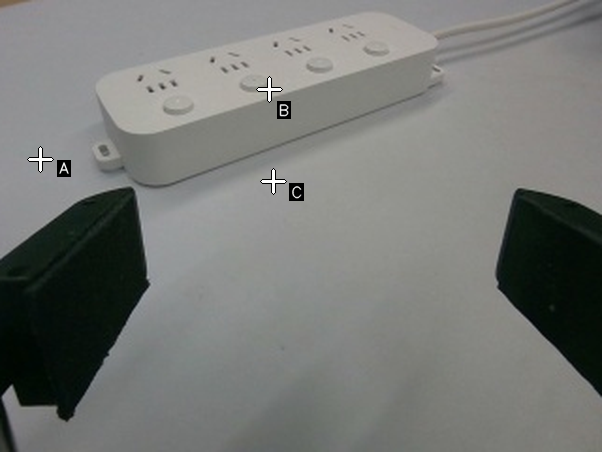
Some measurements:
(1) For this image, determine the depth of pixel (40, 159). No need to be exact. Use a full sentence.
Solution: Seen from the camera, pixel (40, 159) lies at a depth of 21 centimetres.
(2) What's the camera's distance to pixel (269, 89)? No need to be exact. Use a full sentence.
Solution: The picture puts pixel (269, 89) at a depth of 21 centimetres.
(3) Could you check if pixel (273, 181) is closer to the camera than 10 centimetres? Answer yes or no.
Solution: no
